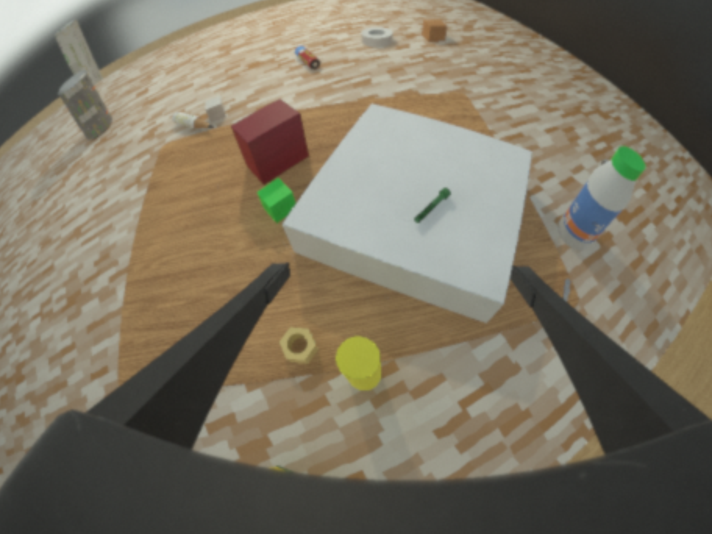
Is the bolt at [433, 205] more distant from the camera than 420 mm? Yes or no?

no

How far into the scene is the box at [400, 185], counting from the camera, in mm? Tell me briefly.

The camera is 277 mm from the box at [400, 185].

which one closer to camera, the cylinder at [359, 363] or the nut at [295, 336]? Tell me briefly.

The cylinder, I think.

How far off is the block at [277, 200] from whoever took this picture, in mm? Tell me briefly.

The block at [277, 200] sits about 303 mm away.

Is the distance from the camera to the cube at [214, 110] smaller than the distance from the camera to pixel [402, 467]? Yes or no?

no

